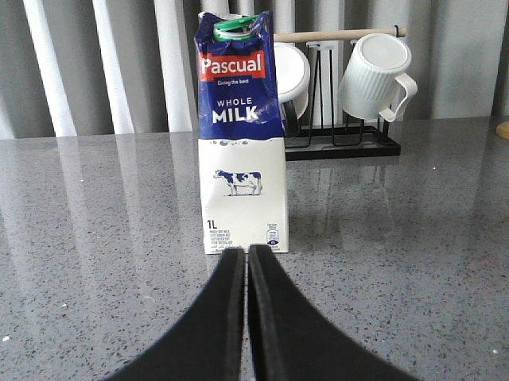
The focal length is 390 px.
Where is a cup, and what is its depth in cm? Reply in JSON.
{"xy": [374, 77], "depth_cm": 51.8}
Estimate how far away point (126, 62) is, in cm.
71.5
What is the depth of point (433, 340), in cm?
24.6
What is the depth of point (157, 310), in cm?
28.3
